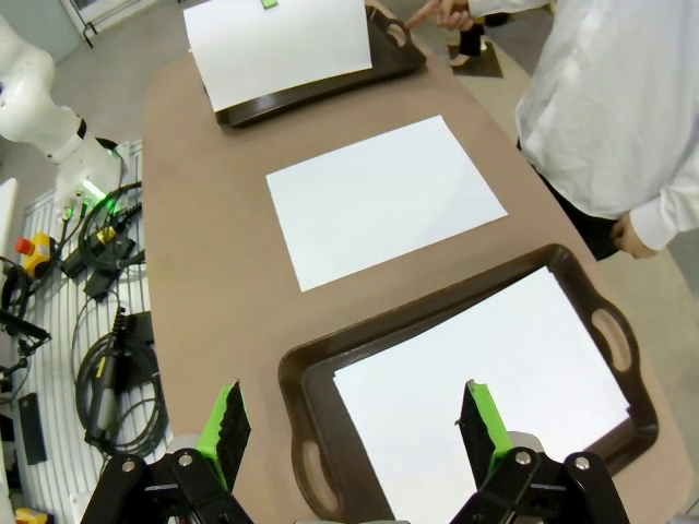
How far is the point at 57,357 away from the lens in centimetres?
66.3

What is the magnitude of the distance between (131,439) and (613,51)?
985 millimetres

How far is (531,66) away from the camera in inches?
75.37

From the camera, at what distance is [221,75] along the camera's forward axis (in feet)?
1.923

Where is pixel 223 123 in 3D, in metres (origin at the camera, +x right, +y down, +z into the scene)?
(-0.225, -0.261, 0.634)

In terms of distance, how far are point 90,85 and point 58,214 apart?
8.435 ft

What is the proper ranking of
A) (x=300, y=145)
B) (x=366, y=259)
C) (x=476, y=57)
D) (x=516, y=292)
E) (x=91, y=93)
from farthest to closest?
(x=91, y=93) > (x=476, y=57) > (x=300, y=145) > (x=366, y=259) > (x=516, y=292)

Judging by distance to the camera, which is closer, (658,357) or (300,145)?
(300,145)

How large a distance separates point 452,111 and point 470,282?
0.318 meters

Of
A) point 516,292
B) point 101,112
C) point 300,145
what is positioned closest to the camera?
point 516,292

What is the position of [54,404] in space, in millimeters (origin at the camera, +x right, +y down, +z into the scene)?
(-617, 273, 618)

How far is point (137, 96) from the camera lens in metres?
2.218

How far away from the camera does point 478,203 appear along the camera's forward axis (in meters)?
0.523

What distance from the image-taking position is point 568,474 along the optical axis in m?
0.085

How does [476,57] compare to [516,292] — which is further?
[476,57]

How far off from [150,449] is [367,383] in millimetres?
419

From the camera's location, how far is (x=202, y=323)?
0.497m

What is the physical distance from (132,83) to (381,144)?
265.4 centimetres

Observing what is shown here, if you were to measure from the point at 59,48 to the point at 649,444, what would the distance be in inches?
194.42

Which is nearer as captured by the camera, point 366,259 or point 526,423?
point 526,423

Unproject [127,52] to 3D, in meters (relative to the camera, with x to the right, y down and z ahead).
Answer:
(-1.901, -1.864, 2.587)

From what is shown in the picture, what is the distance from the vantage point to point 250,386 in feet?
1.488

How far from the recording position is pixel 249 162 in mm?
609
